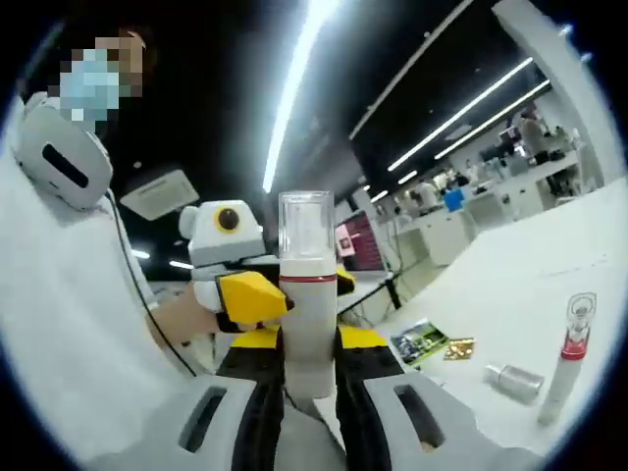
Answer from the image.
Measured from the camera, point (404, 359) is 37.8 centimetres away.
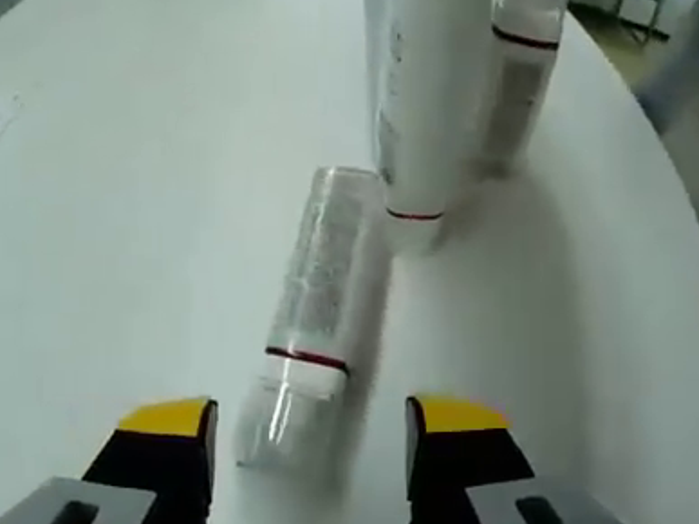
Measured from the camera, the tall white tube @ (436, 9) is 7.3 centimetres away.
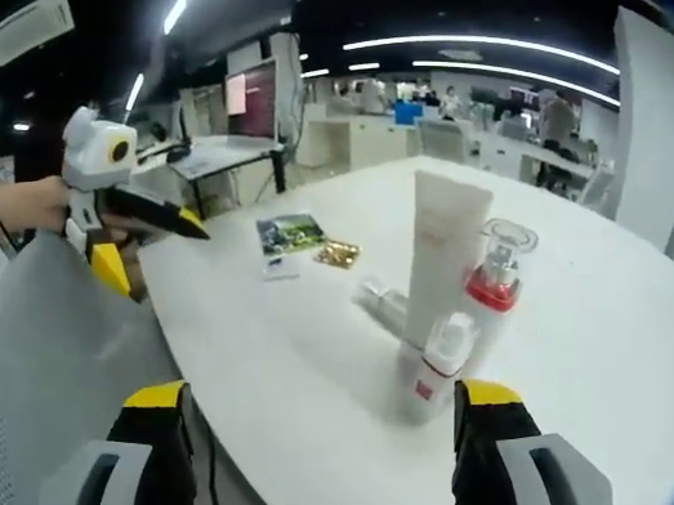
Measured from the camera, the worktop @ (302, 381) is 25.0 centimetres away.
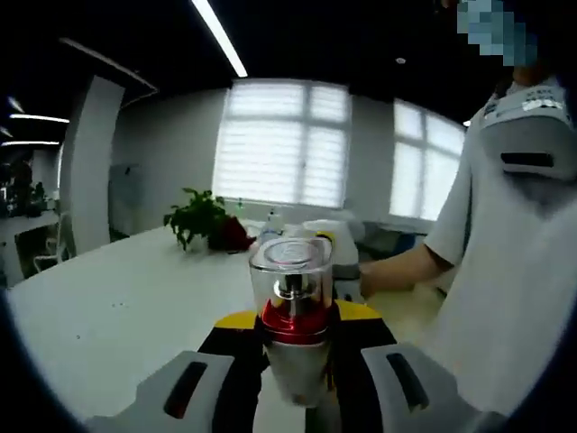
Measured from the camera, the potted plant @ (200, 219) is 91.3 centimetres away.
